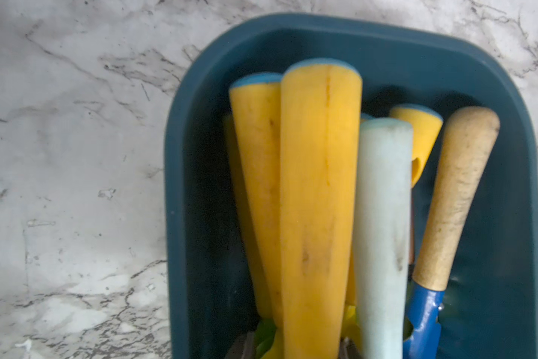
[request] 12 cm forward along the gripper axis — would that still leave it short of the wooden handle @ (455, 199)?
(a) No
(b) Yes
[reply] (a)
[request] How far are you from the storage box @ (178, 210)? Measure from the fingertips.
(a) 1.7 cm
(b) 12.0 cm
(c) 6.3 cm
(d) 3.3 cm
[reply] (c)
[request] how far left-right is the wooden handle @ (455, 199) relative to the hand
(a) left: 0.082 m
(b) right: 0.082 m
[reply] (b)
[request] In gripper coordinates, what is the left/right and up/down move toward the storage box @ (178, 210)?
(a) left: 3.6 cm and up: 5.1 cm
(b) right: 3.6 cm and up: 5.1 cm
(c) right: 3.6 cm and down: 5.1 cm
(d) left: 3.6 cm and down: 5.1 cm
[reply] (a)
